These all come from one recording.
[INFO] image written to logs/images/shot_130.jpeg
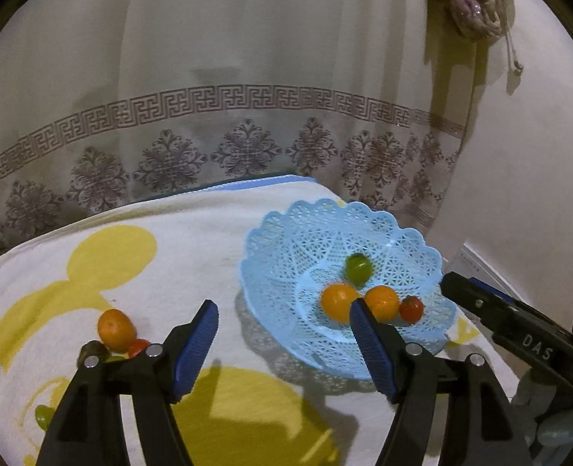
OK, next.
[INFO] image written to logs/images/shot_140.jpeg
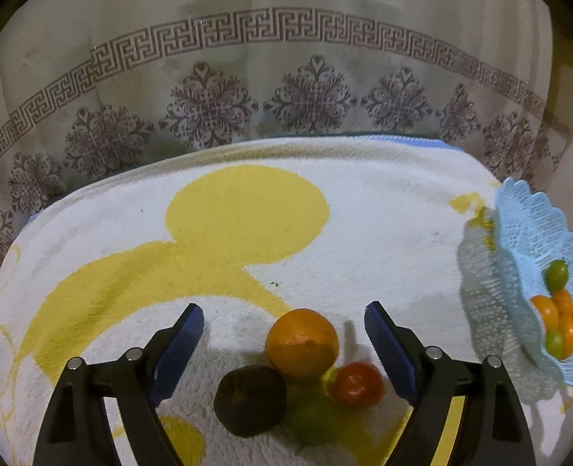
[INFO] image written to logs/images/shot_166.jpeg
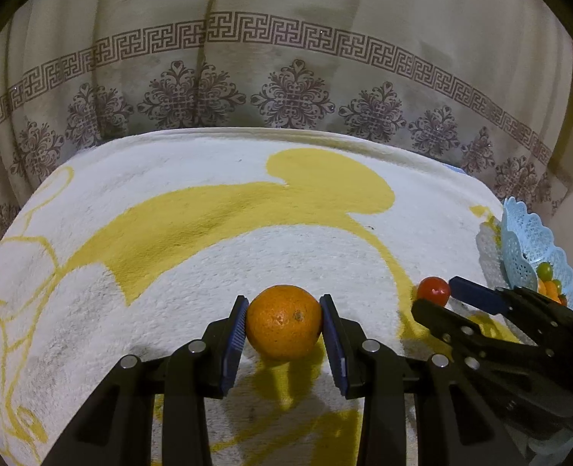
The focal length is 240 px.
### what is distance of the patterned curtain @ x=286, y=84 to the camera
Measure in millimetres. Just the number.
324

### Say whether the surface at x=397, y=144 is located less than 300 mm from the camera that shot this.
no

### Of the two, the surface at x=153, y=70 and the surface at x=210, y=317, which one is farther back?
surface at x=153, y=70

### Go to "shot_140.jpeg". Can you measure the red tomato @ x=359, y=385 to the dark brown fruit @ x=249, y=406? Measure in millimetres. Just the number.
54

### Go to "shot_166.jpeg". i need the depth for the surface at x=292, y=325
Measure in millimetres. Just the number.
98

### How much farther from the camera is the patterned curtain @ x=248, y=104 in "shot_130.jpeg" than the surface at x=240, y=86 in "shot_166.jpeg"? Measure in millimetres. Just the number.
83

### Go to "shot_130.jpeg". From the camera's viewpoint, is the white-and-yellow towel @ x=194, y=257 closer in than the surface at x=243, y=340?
no

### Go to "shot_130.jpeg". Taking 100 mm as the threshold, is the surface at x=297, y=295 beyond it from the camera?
yes

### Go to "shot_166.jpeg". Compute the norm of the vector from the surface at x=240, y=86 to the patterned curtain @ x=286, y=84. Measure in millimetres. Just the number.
74

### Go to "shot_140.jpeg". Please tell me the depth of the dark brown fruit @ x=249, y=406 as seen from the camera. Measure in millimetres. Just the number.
89

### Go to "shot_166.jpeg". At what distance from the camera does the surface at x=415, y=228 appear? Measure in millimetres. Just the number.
220

